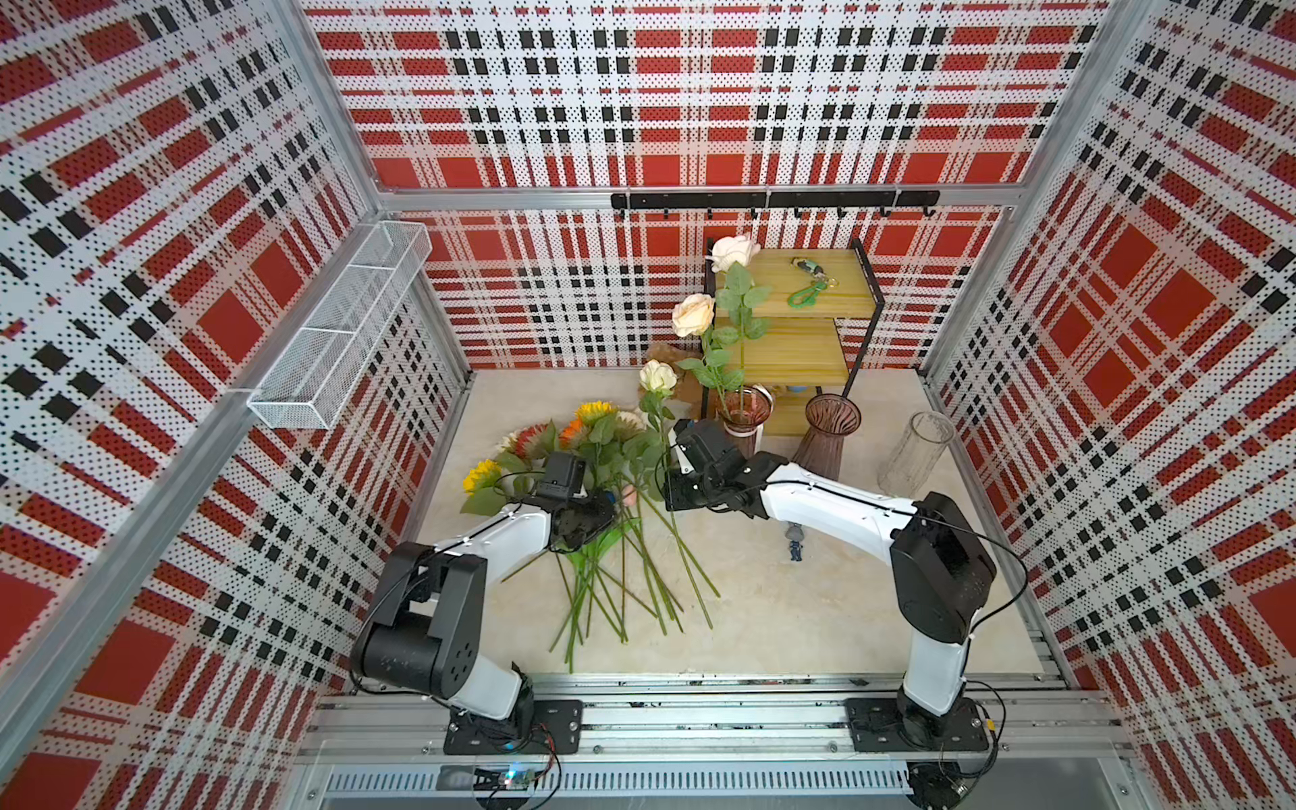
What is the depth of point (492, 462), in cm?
102.0
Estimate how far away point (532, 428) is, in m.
1.003
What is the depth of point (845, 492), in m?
0.567
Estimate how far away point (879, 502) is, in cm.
54.0
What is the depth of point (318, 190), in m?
0.792
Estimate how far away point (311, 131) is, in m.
0.779
